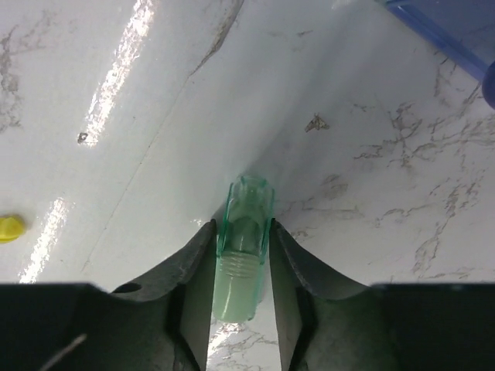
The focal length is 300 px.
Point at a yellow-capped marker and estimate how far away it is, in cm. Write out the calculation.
Location: (12, 227)
Edge pixels: (12, 216), (12, 240)
Span in pixels = 240 - 216 = 24 px
True span: about 1.2 cm
Distance from the camera = focal length * true span / span in pixels = 300 * 1.2 / 24 = 15.0 cm
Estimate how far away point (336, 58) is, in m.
0.117
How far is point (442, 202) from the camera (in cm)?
14.5
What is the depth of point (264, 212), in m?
0.141
